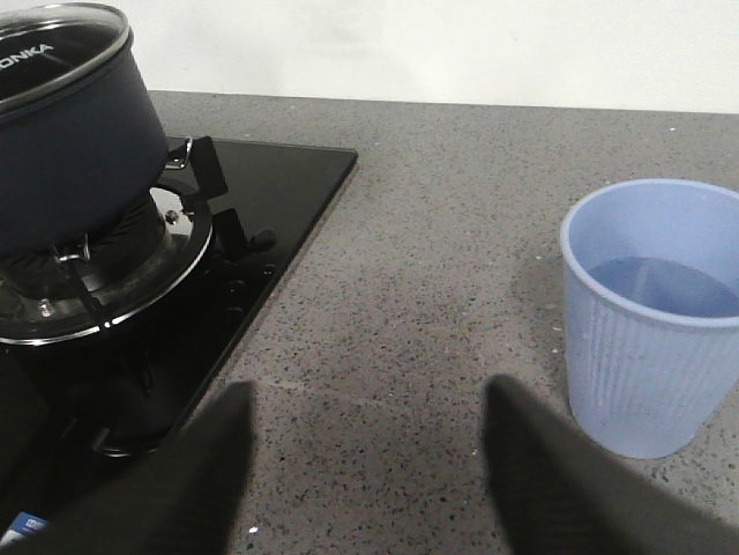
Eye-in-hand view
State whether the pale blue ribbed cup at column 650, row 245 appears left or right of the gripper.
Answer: right
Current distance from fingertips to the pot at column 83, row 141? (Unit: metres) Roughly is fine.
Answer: 0.26 metres
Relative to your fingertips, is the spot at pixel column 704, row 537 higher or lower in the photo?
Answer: lower
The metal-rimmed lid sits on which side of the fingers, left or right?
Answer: left
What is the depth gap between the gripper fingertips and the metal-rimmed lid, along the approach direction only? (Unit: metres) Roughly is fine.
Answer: 0.27 metres
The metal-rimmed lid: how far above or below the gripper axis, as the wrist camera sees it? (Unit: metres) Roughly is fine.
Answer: up: 0.08 metres
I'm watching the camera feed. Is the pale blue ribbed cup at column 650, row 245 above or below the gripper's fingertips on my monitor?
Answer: above
